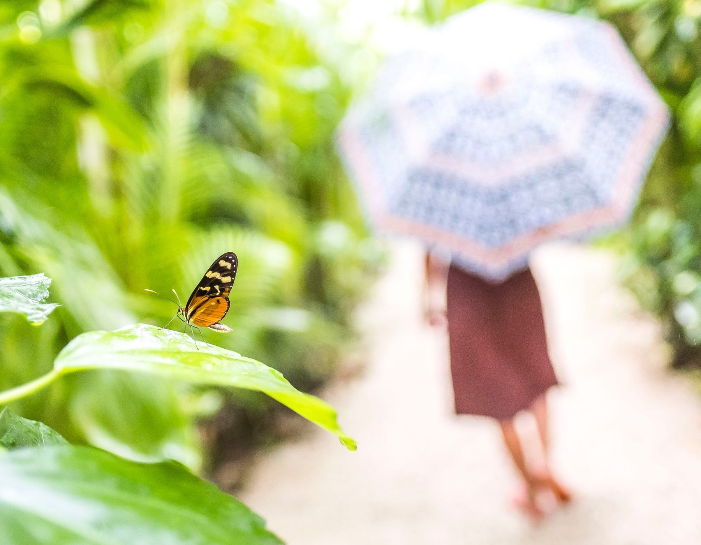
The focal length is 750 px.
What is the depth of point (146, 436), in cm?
160.6
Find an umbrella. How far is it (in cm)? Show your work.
Position in the image: (503, 136)
Opposite edges: (349, 170), (663, 103)
Size in pixels = √((663 − 349)² + (170 − 103)²) = 321 px
Physical size ≈ 97.7 cm
Distance from the camera = focal length × physical size ÷ size in pixels = 750 × 97.7 ÷ 321 = 228.3 cm
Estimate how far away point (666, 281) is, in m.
3.074
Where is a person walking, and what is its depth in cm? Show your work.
Position in the image: (500, 364)
Opposite edges: (430, 253), (544, 513)
Size in pixels = √((544 − 430)² + (513 − 253)²) = 284 px
Physical size ≈ 91.4 cm
Distance from the camera = focal length × physical size ÷ size in pixels = 750 × 91.4 ÷ 284 = 241.4 cm
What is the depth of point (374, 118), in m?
2.595
